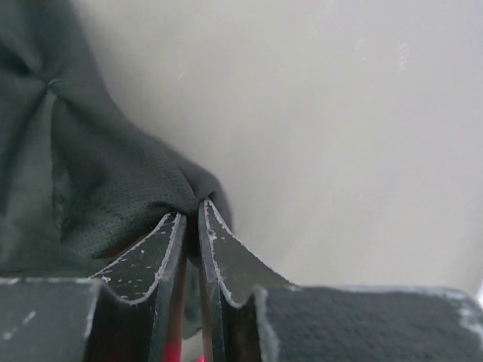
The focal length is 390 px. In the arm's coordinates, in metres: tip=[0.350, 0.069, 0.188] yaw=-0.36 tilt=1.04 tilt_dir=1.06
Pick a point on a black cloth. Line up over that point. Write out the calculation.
Black cloth: at (22, 175)
Where the gripper would land: (142, 212)
Error right in the image ≈ -0.085 m
Error up in the image ≈ 0.024 m
Image right, in the arm's axes = (cos(yaw), sin(yaw)) = (cos(-0.36), sin(-0.36)) = (0.936, -0.352)
Image up, in the arm's axes = (-sin(yaw), cos(yaw)) = (0.352, 0.936)
Move = error right * image right + error up * image up = -0.085 * (0.936, -0.352) + 0.024 * (0.352, 0.936) = (-0.071, 0.052) m
New position = tip + move = (0.350, 0.069) + (-0.071, 0.052) = (0.279, 0.121) m
Length of the move = sqrt((-0.071)^2 + 0.052^2) = 0.088 m
Lined up before moving (within 0.02 m)? 0.088 >= 0.02, so no
